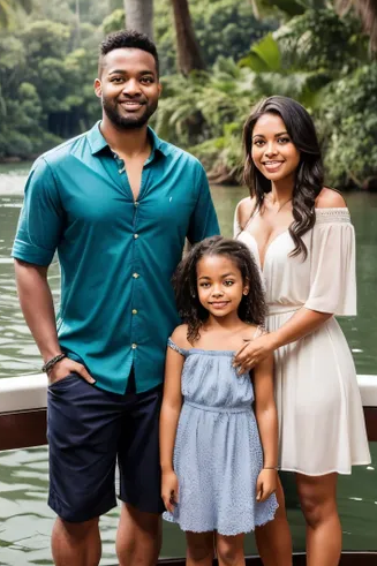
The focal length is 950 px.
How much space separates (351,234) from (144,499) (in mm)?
842

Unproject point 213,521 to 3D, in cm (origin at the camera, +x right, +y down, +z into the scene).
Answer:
(6, 59, 236)

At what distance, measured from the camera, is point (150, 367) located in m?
2.35

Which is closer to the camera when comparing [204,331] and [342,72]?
[204,331]

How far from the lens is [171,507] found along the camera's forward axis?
2.36 m

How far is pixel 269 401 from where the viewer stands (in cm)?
235

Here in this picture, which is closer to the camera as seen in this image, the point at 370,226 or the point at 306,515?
the point at 306,515

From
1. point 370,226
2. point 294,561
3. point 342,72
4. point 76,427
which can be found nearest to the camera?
point 76,427

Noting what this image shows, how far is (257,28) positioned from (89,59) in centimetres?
1880

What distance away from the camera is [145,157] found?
2399 millimetres

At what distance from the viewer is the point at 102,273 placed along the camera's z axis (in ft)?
7.54

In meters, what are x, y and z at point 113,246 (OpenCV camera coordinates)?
(-0.18, -0.09, 2.29)

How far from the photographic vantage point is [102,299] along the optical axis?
230cm

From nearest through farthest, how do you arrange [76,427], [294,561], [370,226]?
[76,427], [294,561], [370,226]

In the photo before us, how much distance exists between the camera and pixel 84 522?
2.33m

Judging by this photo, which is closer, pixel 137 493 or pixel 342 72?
pixel 137 493

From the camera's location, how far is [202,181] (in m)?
2.43

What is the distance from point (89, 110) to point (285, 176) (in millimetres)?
52379

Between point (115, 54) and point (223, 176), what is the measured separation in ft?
79.1

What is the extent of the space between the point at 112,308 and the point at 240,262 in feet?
1.10

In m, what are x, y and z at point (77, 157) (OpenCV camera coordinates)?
(-0.27, -0.30, 2.31)

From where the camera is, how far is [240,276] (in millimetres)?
2352

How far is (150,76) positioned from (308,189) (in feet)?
1.59
